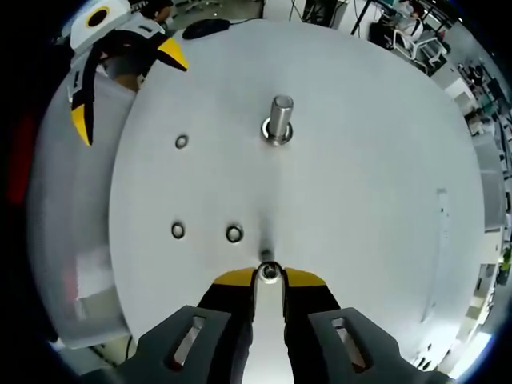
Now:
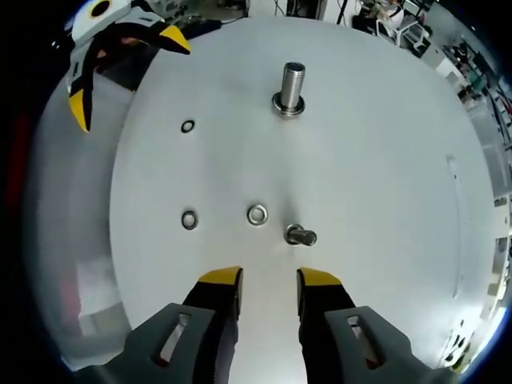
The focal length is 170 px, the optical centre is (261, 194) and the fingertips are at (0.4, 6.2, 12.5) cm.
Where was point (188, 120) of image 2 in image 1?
[182, 135]
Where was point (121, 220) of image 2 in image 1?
[117, 221]
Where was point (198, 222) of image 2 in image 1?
[185, 232]
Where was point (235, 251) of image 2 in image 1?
[214, 263]
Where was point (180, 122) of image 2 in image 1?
[174, 136]
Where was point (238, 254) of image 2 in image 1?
[217, 265]
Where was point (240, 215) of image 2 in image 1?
[220, 232]
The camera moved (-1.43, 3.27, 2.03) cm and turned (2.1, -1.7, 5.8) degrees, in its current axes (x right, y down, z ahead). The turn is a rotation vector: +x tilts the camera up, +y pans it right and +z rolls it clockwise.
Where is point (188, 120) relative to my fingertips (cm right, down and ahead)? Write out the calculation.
Match in image 1: (182, 135)
Lens distortion: too large to triangulate
Estimated depth ≈ 18.2 cm
Right of the camera ≈ -9.1 cm
Down from the camera ≈ -9.2 cm
From the fingertips = (right, down, depth) − fingertips = (-9.1, -9.2, 18.2) − (0.4, 6.2, 12.5) = (-9.5, -15.4, 5.7) cm
Is that point where the fingertips would close? no
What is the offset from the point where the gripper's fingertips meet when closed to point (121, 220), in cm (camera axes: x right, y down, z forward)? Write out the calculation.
Match in image 1: (117, 221)
Lens distortion: too large to triangulate
Estimated depth ≈ 15.9 cm
Right of the camera ≈ -17.8 cm
Down from the camera ≈ 3.2 cm
From the fingertips = (right, down, depth) − fingertips = (-17.8, 3.2, 15.9) − (0.4, 6.2, 12.5) = (-18.2, -3.0, 3.4) cm
Is that point where the fingertips would close? no
